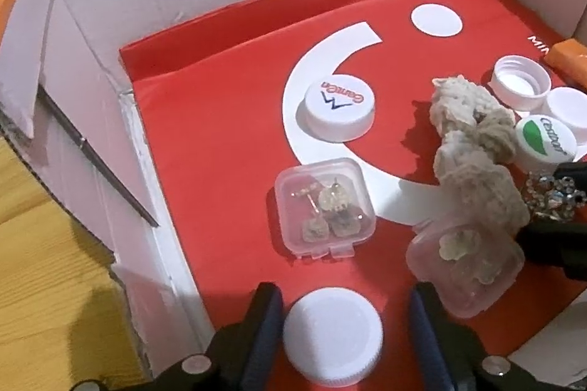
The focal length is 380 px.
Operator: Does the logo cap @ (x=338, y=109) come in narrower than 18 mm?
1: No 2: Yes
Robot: 1: No
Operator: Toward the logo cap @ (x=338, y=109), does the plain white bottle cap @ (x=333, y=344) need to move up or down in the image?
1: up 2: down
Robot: 1: up
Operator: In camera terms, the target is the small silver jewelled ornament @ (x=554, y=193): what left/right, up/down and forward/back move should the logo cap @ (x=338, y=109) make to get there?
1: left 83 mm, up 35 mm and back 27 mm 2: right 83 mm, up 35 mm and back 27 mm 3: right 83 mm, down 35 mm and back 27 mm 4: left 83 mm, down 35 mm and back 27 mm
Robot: 3: right 83 mm, down 35 mm and back 27 mm
